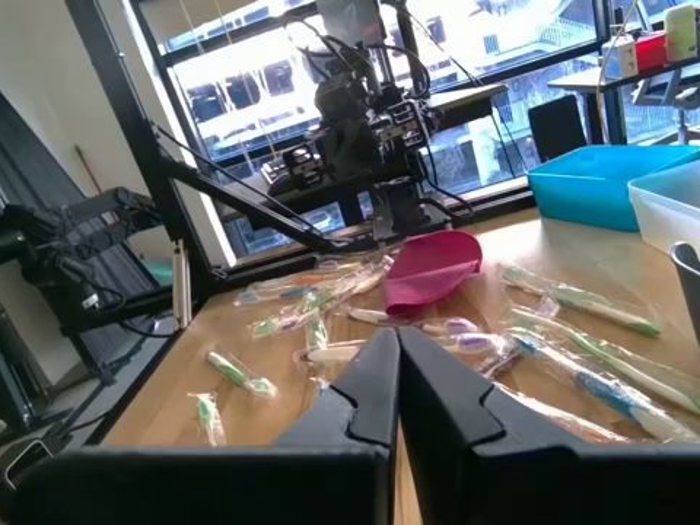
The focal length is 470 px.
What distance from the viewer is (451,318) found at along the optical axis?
488 mm

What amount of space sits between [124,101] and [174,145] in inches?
3.87

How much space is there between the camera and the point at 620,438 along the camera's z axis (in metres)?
0.29

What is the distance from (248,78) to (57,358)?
7.549 ft

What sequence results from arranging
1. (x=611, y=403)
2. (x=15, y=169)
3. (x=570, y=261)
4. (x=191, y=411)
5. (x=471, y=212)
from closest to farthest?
1. (x=611, y=403)
2. (x=191, y=411)
3. (x=570, y=261)
4. (x=471, y=212)
5. (x=15, y=169)

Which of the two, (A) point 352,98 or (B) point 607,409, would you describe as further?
(A) point 352,98

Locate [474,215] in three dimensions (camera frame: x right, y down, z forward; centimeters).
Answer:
(19.5, -7.4, 74.1)

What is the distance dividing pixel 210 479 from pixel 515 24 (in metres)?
3.89

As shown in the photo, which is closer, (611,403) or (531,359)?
(611,403)

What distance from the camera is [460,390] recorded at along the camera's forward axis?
0.07m

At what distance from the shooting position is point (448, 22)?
132.39 inches

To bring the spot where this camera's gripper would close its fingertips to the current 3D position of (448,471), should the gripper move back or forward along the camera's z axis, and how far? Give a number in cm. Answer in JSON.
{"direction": "back", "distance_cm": 4.1}

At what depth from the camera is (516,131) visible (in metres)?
3.51

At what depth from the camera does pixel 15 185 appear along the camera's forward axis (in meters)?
2.56

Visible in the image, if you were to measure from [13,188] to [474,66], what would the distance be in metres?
3.02

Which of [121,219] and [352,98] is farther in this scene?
[121,219]

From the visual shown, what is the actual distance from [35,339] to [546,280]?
10.354ft

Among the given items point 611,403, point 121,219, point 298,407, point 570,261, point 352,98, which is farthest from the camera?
point 121,219

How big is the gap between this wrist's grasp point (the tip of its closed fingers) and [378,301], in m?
0.47

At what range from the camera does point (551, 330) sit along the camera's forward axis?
1.297 ft

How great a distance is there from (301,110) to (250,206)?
9.873ft

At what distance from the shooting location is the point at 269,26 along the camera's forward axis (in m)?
3.41

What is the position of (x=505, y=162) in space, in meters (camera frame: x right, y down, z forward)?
(1.179, -0.758, 3.579)

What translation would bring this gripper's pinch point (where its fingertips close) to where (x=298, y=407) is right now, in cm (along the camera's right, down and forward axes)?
(-5.8, 11.0, 31.4)

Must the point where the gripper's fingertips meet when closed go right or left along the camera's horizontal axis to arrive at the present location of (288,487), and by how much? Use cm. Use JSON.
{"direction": "left", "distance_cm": 1.7}

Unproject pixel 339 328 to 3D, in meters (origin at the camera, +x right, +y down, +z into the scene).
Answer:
(-0.012, 0.075, 0.543)

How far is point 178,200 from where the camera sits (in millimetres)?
747
